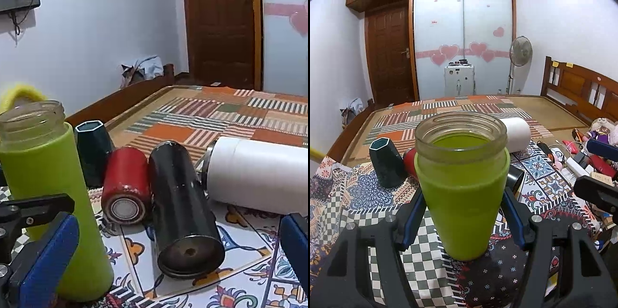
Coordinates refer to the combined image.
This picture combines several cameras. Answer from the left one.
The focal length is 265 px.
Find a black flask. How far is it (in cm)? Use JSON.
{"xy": [185, 208], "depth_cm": 24.8}
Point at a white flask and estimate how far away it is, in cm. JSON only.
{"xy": [264, 175], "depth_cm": 27.7}
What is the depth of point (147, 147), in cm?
90.5
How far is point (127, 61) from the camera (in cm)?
213.3
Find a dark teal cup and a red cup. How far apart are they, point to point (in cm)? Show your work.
Dark teal cup: pixel (93, 146), depth ≈ 38.1 cm
Red cup: pixel (126, 185), depth ≈ 29.7 cm
Gap across the image ≈ 8.0 cm
Depth gap = 38.1 - 29.7 = 8.4 cm
Distance = √(gap across the image² + depth gap²) = √(8.0² + 8.4²) = 11.6 cm
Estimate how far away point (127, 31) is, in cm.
205.8
